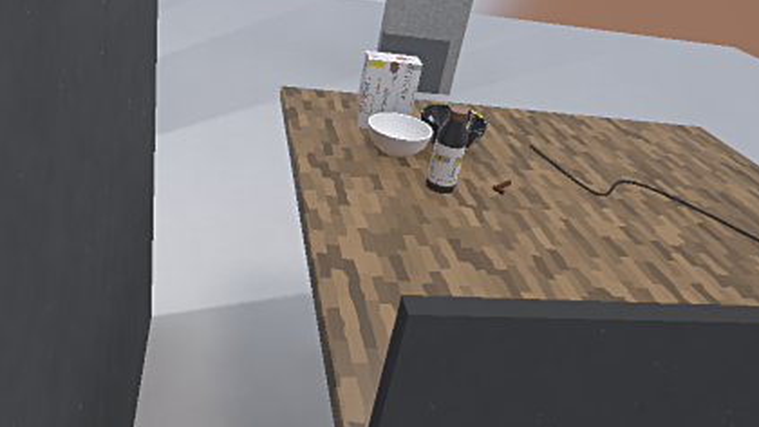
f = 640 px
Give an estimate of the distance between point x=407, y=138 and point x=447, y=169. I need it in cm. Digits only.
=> 18.6
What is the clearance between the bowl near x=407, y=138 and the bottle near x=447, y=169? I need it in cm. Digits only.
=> 5.3
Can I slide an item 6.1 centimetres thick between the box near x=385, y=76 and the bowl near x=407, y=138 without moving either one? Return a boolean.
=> false
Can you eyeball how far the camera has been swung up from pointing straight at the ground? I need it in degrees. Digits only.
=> 60
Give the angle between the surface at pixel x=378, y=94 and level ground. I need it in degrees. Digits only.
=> 90
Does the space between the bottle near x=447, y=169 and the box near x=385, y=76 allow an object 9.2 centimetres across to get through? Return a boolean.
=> true
